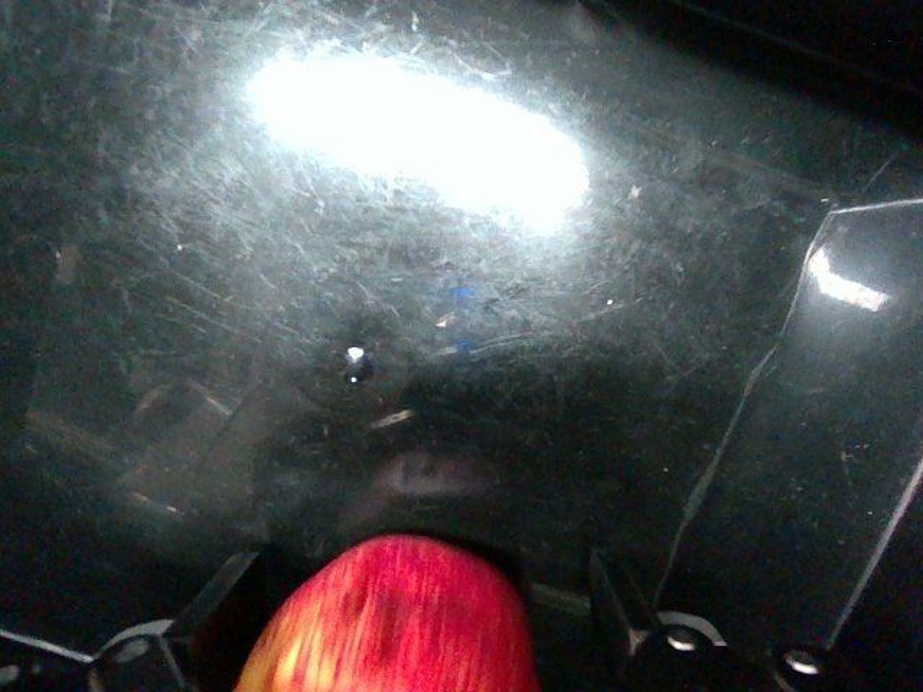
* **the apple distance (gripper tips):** 4.5 centimeters.
